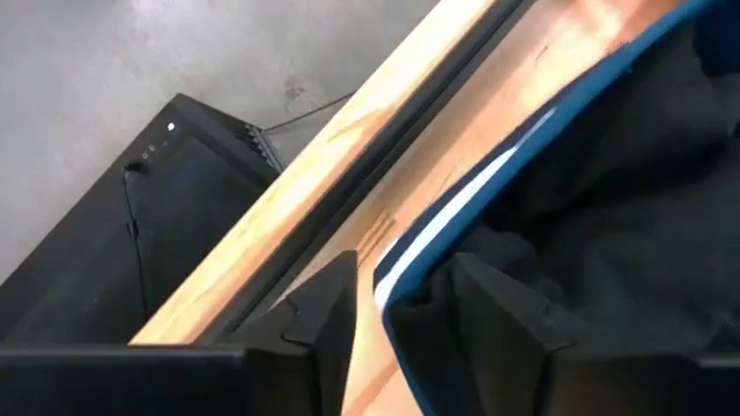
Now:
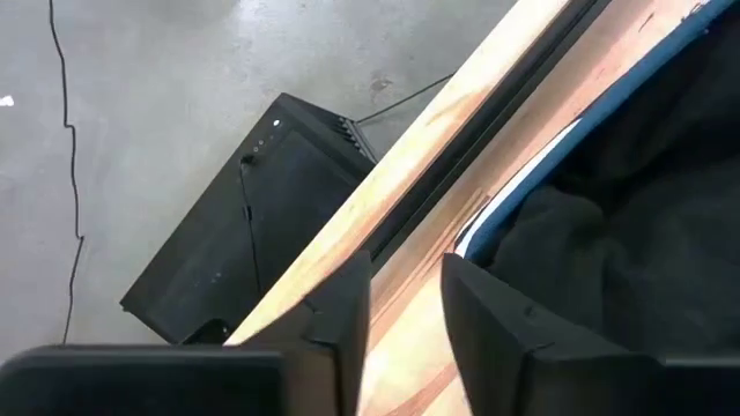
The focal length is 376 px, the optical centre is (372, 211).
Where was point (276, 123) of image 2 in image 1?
[171, 127]
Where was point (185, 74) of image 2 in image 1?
[62, 62]
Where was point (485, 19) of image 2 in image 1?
[398, 36]
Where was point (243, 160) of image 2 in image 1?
[128, 167]
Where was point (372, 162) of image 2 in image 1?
[277, 175]
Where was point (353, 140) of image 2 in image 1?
[259, 149]
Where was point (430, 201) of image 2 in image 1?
[333, 225]
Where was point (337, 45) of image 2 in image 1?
[247, 47]
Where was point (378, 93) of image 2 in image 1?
[291, 100]
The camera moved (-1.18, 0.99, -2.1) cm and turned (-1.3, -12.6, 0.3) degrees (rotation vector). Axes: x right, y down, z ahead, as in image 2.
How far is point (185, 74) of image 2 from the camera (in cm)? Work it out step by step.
In image 1: (62, 62)
Lens distortion: small
With the camera's turn undone = (62, 62) rotated by (1.3, 12.6, -0.3) degrees = (179, 74)
Parallax in x = 179 − 185 = -6 px, too small to triangulate
Depth by eye ≈ 112.5 cm
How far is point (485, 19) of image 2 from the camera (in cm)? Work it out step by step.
In image 1: (398, 36)
Lens distortion: small
With the camera's turn undone = (398, 36) rotated by (1.3, 12.6, -0.3) degrees = (484, 18)
Parallax in x = 484 − 485 = -1 px, too small to triangulate
Depth by eye ≈ 107.9 cm
